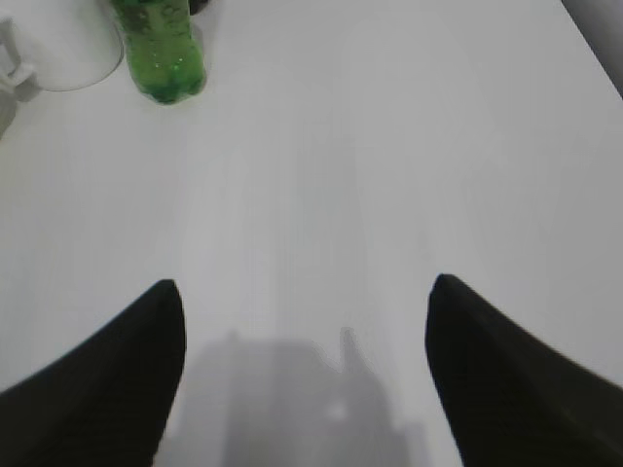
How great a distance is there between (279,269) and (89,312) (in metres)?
0.11

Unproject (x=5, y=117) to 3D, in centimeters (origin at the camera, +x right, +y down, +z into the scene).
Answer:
(-23.1, -7.4, 36.1)

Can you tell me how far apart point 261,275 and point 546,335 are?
0.554 feet

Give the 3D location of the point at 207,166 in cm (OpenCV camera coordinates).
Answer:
(-7.6, -3.5, 34.1)

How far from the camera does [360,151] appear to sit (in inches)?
13.69

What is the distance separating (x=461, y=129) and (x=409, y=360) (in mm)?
181

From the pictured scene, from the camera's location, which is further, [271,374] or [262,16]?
[262,16]

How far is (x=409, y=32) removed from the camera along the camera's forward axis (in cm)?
42.4

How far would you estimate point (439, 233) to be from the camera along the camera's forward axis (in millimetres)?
309

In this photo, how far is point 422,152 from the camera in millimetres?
347

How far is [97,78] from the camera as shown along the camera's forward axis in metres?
0.39

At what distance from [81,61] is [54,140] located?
0.07m

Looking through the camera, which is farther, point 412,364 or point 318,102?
point 318,102

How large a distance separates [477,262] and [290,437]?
15.1 centimetres

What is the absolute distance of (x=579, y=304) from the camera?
0.28 meters

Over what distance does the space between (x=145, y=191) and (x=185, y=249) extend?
0.189 feet

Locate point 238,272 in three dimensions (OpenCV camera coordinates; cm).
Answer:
(-4.7, 3.5, 29.5)

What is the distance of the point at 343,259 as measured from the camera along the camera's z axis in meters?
0.30

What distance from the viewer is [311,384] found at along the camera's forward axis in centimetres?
25.9

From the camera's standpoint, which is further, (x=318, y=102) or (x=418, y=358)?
(x=318, y=102)

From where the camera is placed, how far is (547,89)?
1.253ft
